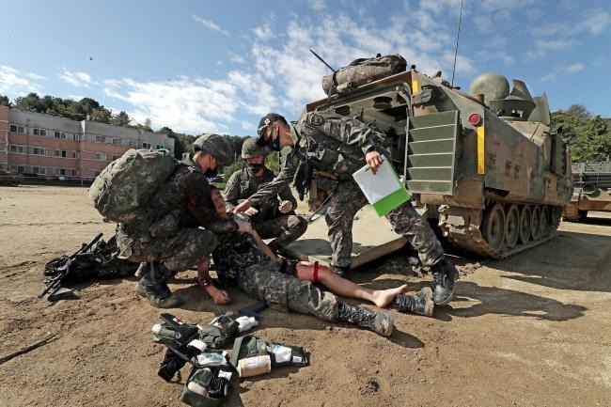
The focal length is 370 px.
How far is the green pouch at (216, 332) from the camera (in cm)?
218.9
